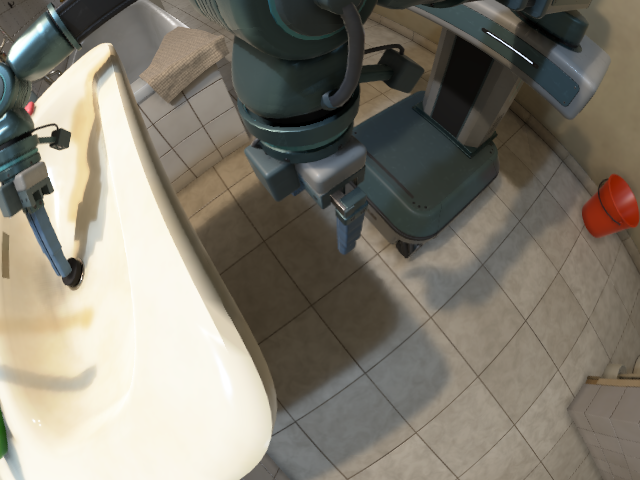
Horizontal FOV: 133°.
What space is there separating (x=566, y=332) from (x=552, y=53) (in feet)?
3.770

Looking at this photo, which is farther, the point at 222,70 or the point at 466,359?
the point at 222,70

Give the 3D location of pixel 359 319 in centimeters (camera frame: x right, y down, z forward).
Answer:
(13.7, 27.6, 92.1)

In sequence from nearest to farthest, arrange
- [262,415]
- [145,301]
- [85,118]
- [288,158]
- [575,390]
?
[262,415], [145,301], [288,158], [85,118], [575,390]

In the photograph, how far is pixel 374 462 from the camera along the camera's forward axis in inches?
29.15

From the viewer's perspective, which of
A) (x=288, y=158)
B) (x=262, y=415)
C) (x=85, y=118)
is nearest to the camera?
(x=262, y=415)

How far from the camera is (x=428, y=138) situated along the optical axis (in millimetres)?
842

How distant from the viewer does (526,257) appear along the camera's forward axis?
933 mm

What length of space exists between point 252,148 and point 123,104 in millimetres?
143

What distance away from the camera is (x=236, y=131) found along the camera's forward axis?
1112 mm

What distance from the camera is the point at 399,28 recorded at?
1442 millimetres

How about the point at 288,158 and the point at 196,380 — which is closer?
the point at 196,380

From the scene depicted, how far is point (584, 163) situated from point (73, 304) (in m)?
1.947

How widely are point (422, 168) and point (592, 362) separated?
4.044 ft

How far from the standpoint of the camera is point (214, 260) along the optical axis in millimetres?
1032

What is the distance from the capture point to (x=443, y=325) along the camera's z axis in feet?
2.908

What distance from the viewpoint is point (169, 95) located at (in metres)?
0.744

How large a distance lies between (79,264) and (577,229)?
1.747m

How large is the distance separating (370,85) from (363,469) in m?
1.738

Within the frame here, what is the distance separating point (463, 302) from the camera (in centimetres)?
90.6

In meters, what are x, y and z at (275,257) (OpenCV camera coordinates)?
(-0.166, 0.065, 1.019)

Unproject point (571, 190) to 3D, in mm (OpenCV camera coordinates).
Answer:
(1336, -263, 1013)
